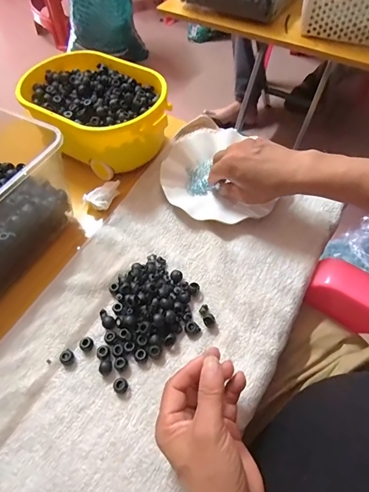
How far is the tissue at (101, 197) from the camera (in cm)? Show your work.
Edge pixels: (83, 201), (120, 181)
Real size ≈ 6.1 cm
Size in pixels = √((120 - 83)² + (201 - 181)²) = 42 px
Focal length ≈ 350 px
Distance from the camera = focal length × real size / size in pixels = 350 × 6.1 / 42 = 50.8 cm
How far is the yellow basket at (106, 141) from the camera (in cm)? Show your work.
Edge pixels: (15, 97), (167, 97)
Real size ≈ 24.3 cm
Size in pixels = 167 - 15 = 152 px
Distance from the camera = focal length × real size / size in pixels = 350 × 24.3 / 152 = 56.0 cm
